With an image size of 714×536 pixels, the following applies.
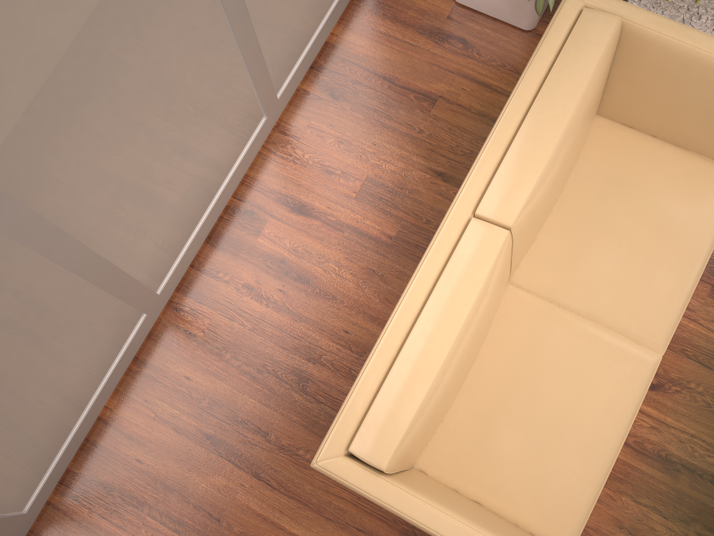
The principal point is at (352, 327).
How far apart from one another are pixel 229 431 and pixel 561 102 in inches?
69.7

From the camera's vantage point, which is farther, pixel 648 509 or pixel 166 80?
pixel 648 509

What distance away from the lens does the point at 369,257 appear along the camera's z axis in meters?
2.71

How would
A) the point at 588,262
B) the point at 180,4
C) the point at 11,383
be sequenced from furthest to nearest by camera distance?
the point at 588,262 → the point at 11,383 → the point at 180,4

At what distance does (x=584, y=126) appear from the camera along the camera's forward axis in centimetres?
200

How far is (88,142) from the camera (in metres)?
1.80

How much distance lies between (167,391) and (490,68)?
2.07m

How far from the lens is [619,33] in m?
1.98

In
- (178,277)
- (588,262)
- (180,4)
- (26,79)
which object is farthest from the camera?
(178,277)

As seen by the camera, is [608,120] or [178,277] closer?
[608,120]

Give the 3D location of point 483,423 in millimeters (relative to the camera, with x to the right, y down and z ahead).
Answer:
(452, 332, 2124)

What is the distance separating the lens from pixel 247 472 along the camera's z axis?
8.39 feet

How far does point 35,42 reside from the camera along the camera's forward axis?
4.82 ft

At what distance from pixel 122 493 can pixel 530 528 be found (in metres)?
1.65

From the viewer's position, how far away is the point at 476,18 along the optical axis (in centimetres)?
291

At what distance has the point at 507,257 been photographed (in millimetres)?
1892

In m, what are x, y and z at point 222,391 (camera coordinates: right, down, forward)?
(-0.56, 0.27, 2.63)

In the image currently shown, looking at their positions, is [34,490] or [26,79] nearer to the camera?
[26,79]

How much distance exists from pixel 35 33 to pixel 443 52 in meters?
1.95

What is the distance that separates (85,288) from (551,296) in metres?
1.64

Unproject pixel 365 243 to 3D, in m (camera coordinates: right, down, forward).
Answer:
(0.06, -0.37, 2.72)

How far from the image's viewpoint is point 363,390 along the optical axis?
1791 mm

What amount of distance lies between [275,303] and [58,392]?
3.04 feet
